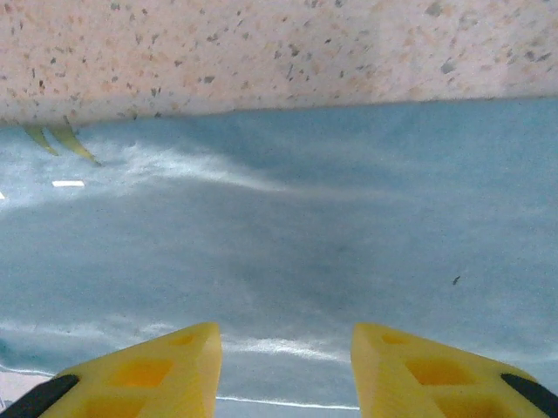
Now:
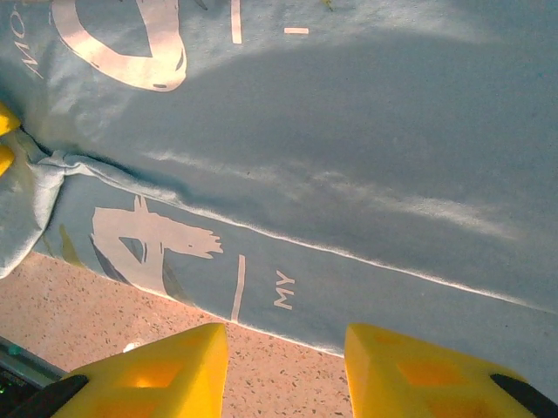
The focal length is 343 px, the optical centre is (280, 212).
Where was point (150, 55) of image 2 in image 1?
out of view
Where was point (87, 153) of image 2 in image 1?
out of view
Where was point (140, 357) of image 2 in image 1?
on the gripper
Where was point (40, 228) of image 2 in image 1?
out of view
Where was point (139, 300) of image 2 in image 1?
out of view
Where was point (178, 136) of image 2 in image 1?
out of view
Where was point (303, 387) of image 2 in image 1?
out of view
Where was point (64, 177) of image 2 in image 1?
out of view
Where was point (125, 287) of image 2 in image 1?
out of view
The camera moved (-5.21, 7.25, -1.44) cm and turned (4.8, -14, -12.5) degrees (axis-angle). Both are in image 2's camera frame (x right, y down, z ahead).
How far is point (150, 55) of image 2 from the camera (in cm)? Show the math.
Same point in image 1: out of view, so can't triangulate
Depth by eye: about 19.9 cm
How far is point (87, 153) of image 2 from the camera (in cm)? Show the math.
Same point in image 1: out of view, so can't triangulate
Depth by eye: about 25.1 cm
